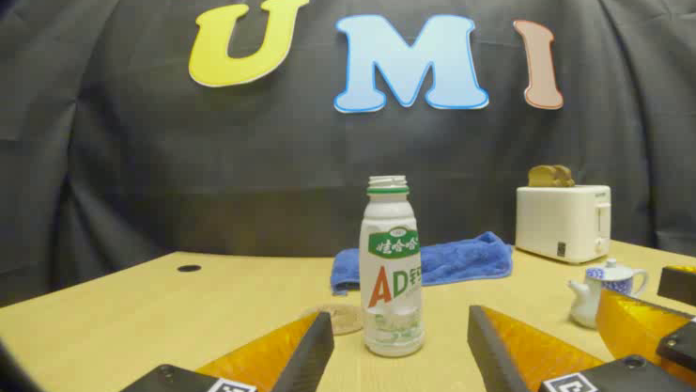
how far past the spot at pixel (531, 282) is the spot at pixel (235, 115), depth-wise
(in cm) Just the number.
27.4
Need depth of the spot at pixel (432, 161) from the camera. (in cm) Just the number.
67.2
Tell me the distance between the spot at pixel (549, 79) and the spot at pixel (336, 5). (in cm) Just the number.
63.9
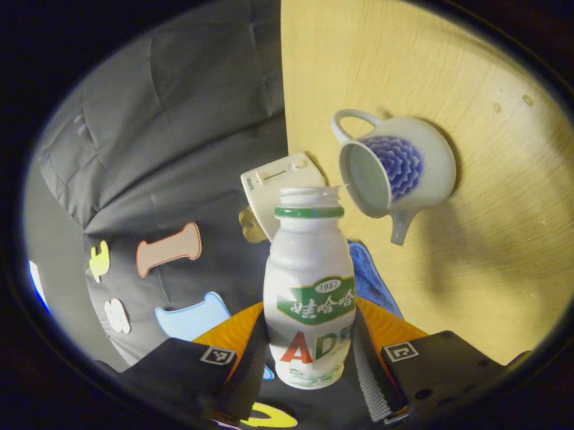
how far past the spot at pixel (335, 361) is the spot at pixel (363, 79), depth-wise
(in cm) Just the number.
3.7
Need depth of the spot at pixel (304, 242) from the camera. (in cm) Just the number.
9.5
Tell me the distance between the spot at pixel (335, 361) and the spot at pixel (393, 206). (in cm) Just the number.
13.3
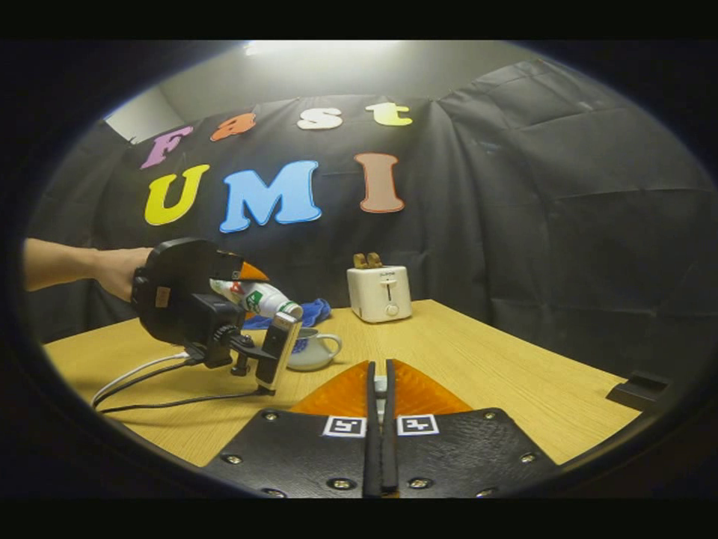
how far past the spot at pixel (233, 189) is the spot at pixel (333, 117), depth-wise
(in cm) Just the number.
13.8
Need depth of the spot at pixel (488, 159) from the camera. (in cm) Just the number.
69.6
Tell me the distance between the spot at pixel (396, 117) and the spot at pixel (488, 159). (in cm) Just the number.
48.5
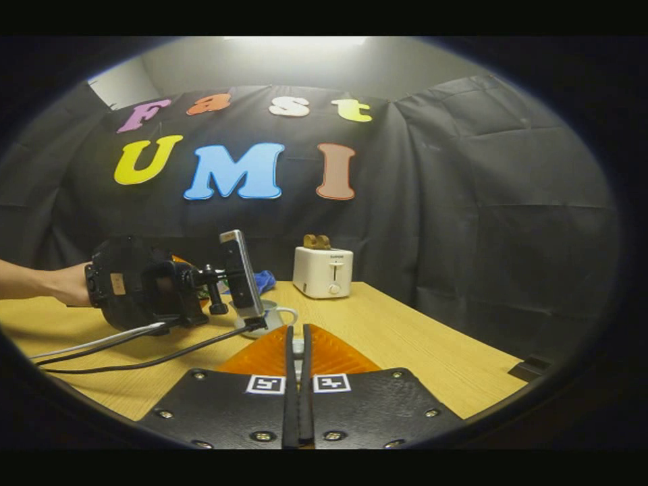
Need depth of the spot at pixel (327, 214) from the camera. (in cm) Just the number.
78.8
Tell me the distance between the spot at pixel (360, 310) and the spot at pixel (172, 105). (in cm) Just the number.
132.3
